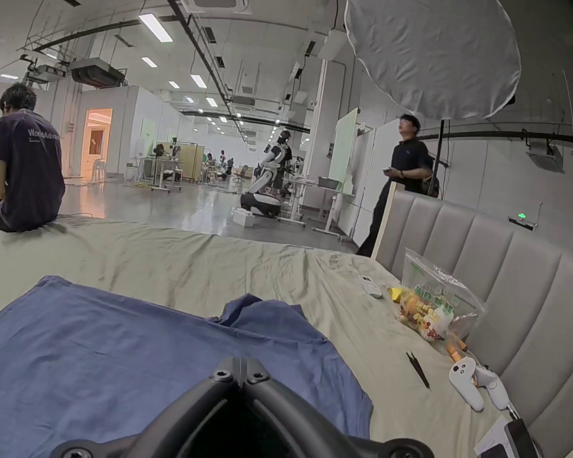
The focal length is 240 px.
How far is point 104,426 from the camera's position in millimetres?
151

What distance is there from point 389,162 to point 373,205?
1.979 ft

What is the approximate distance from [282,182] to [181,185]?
3.25 m

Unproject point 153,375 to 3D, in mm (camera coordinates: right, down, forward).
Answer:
(-183, 207, 256)

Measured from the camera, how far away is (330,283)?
73.8 centimetres

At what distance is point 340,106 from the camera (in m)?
5.60

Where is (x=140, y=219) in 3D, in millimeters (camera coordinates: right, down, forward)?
(-1886, -161, 2721)

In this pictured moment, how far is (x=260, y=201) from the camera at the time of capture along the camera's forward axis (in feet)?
13.12

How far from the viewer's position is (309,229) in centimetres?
401.9

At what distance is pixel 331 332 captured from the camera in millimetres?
481

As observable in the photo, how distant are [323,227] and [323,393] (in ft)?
13.15

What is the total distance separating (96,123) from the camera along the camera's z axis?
5.22m

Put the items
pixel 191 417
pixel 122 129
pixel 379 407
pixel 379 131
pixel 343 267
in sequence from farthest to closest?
1. pixel 122 129
2. pixel 379 131
3. pixel 343 267
4. pixel 379 407
5. pixel 191 417

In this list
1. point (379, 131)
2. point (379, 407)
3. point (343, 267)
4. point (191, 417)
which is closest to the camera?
point (191, 417)

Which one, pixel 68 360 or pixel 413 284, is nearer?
pixel 68 360

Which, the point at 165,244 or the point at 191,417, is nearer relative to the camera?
the point at 191,417

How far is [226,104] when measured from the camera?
6.76m

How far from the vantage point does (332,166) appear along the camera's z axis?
447.0 centimetres

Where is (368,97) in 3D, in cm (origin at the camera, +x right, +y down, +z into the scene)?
(232.6, -357.8, 576.6)

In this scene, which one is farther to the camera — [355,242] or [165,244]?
[355,242]

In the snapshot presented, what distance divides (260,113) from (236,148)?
146.6 centimetres

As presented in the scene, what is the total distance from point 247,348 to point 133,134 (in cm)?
726.0

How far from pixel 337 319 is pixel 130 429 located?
1.566 feet
